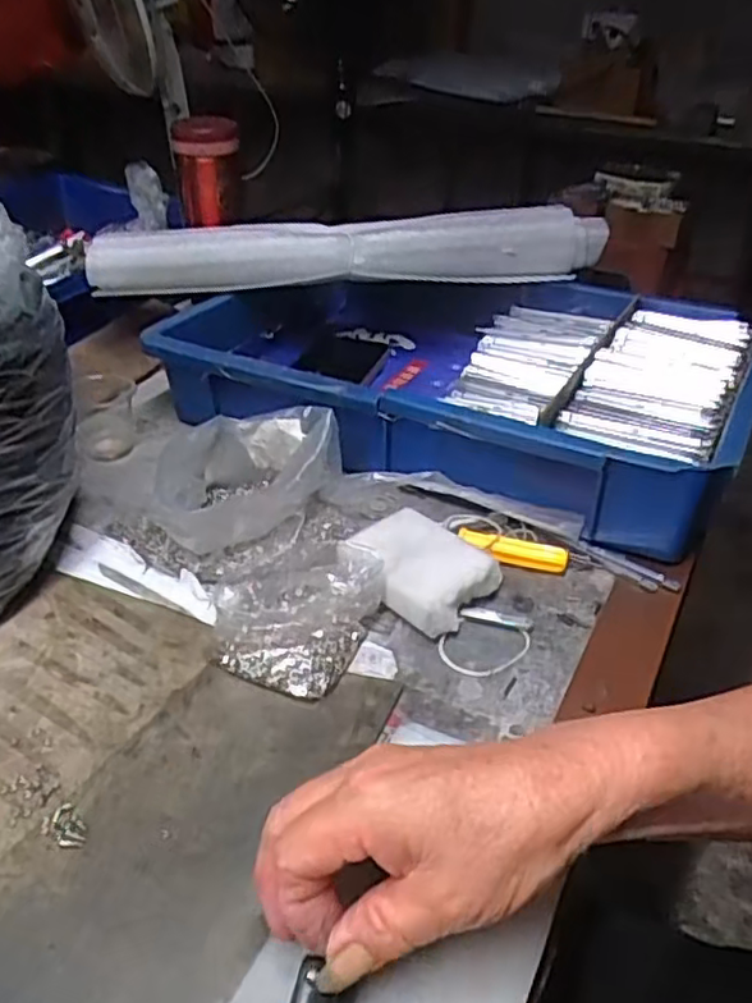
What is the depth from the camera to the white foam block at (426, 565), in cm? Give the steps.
Edge pixels: (350, 539), (460, 621)
Real span across the line of sight ≈ 8.2 cm
Apparent span = √((460 - 350)² + (621 - 539)²) = 137 px
Focal length ≈ 800 px
Distance = focal length · real span / apparent span = 800 · 8.2 / 137 = 47.9 cm
